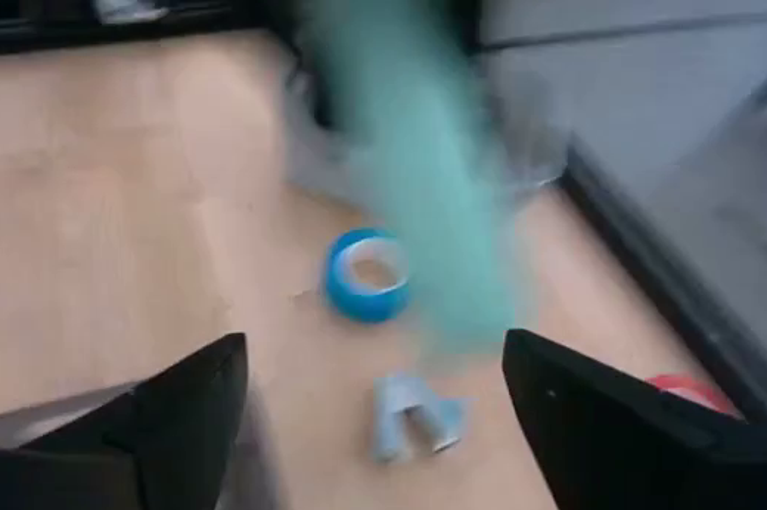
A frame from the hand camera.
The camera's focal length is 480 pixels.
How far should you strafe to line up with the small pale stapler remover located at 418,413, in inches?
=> right by 1.7
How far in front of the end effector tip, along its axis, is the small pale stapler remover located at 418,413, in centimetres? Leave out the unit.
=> 13.9
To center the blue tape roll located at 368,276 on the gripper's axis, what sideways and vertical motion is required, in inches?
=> right by 0.7, down by 2.8
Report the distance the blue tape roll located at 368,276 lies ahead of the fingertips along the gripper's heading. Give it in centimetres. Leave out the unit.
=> 22.5
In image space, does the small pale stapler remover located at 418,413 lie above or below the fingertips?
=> below
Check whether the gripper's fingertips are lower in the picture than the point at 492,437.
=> no
